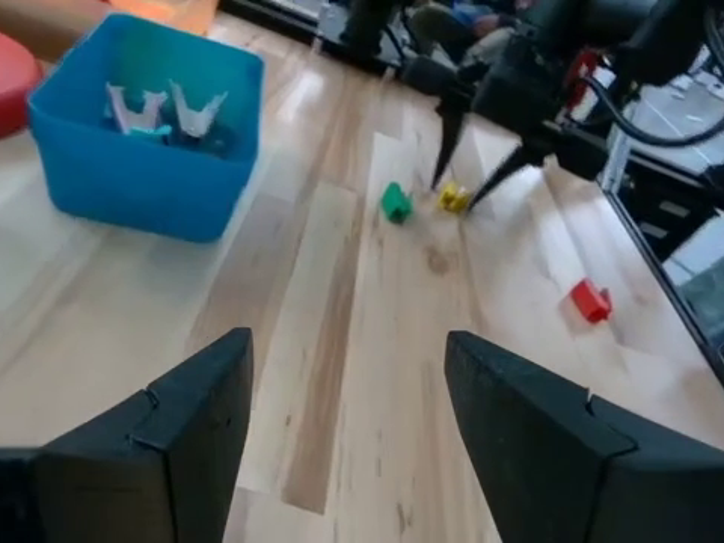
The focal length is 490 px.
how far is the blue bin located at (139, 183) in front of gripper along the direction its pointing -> 0.185 m
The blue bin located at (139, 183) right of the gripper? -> no
